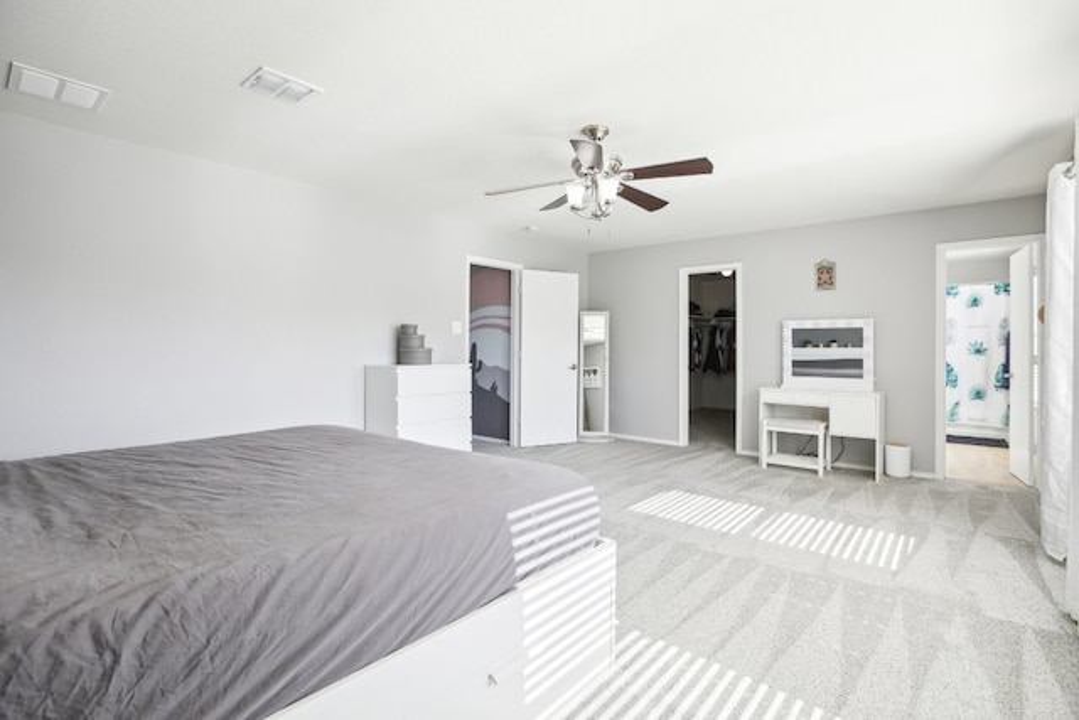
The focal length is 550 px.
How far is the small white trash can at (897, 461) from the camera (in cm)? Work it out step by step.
Edge pixels: (897, 444), (897, 478)
Actual size ≈ 30.5 cm
Size in the image = 478 - 444 = 34 px
Depth = focal length × actual size / size in the image = 550 × 30.5 / 34 = 493.4 cm
